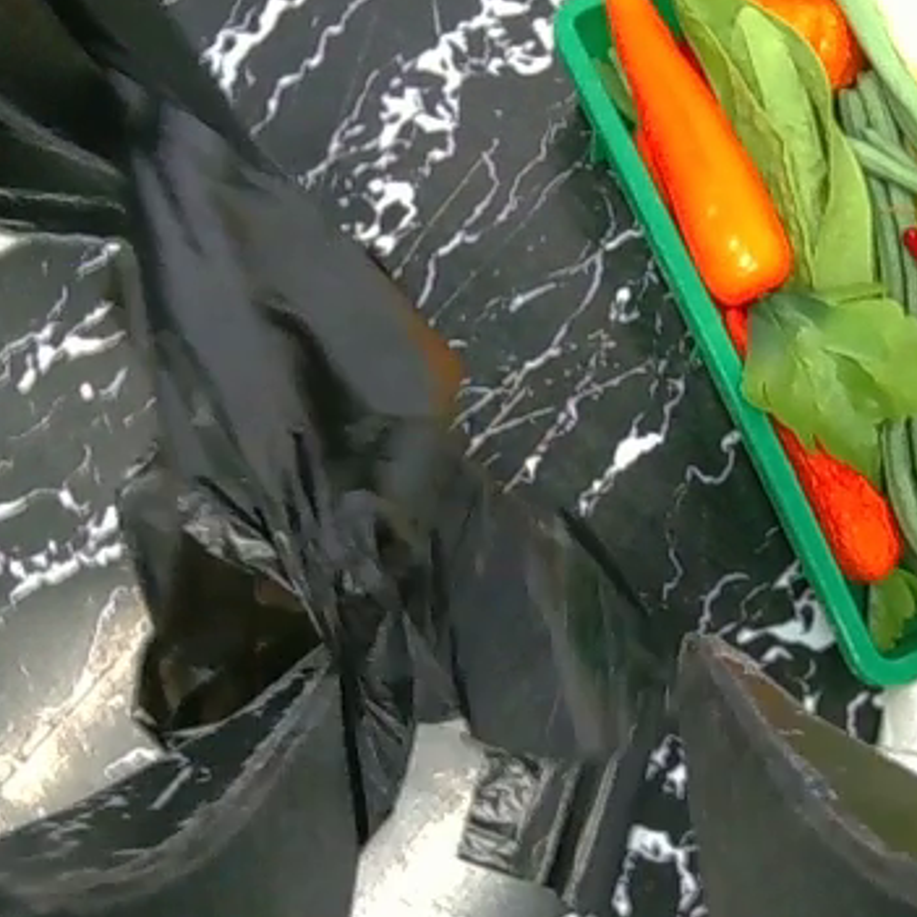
In a left-right flipped copy of this image, is the green leaf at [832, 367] to the right or left of the gripper?

Left

Is the gripper's left side, from the camera's view, the side facing the green leaf?

No

